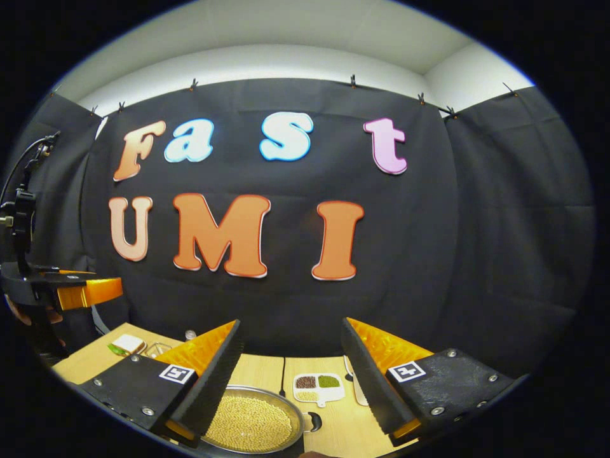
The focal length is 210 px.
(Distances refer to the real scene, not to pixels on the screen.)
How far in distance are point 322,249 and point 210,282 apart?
386 mm

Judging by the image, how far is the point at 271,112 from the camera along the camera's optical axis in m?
0.560

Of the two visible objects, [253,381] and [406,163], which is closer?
[253,381]

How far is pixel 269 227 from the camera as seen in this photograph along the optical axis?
1.934 feet

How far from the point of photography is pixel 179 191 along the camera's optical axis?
543 millimetres

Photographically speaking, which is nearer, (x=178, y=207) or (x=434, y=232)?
(x=178, y=207)

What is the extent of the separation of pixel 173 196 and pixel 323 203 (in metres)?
0.476

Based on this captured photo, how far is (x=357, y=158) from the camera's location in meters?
0.600

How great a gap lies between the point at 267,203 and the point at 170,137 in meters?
0.480

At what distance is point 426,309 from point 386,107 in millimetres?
950

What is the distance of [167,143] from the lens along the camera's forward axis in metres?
0.547

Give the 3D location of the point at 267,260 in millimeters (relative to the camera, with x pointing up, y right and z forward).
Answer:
(-109, -114, 602)

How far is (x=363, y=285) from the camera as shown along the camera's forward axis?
656 millimetres

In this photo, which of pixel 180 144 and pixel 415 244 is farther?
pixel 415 244

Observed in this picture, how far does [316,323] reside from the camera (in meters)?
0.653

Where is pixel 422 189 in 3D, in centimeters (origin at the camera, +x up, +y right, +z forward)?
(16.3, 43.0, 64.3)

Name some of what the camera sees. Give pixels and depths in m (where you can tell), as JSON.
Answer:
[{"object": "pot", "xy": [251, 423]}, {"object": "small white divided dish", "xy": [318, 386], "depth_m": 0.416}, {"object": "table", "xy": [264, 369], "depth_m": 0.487}]

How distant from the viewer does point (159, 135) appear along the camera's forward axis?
544 millimetres
